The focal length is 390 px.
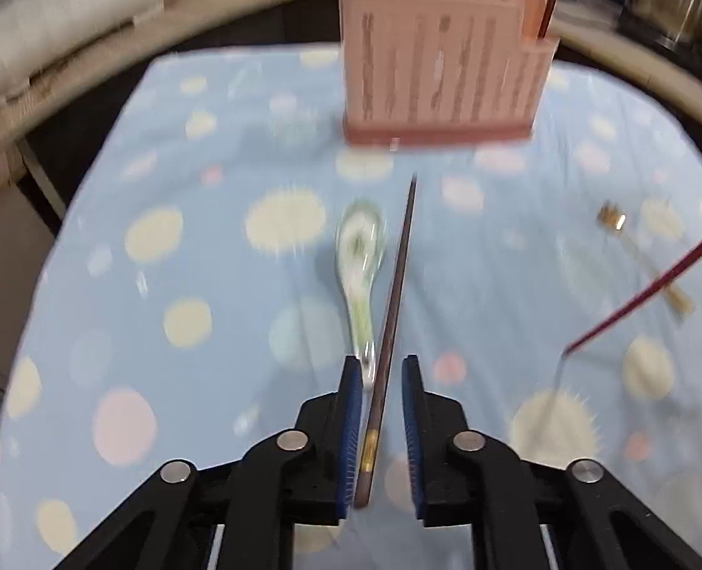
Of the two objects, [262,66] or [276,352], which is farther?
[262,66]

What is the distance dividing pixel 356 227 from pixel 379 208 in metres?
0.04

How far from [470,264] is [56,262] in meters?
0.34

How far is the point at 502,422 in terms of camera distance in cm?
19.5

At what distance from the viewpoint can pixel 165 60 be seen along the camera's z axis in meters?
0.42

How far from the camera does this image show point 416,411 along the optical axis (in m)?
0.09

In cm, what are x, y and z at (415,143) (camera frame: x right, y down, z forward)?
(5.6, -12.5, 32.2)

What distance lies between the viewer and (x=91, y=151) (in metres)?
0.47

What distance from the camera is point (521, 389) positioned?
20.5 centimetres

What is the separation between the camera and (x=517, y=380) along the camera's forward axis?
208 millimetres

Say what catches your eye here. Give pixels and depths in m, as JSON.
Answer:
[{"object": "blue spotted tablecloth", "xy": [180, 248], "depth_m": 0.267}]

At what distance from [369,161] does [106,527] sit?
0.31 m

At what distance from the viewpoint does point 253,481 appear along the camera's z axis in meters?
0.07

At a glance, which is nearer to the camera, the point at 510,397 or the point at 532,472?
the point at 532,472

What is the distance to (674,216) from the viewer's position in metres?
0.27

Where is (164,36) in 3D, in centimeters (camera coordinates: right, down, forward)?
(-26.7, -33.6, 40.6)

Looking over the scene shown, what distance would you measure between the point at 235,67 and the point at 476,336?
412 mm

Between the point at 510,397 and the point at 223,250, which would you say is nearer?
the point at 510,397
